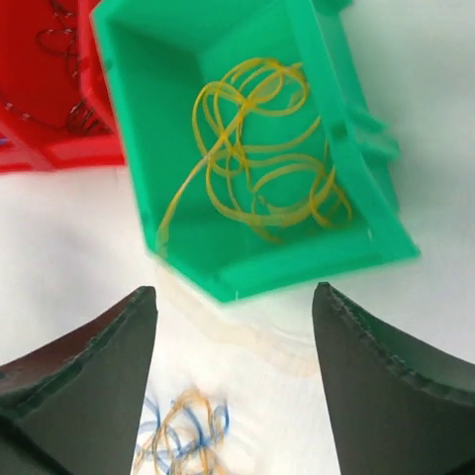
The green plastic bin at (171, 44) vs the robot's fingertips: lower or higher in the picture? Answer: higher
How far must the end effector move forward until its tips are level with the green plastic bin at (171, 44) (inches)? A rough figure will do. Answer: 7 in
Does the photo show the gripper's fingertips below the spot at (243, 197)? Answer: yes
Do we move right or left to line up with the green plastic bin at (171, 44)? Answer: left
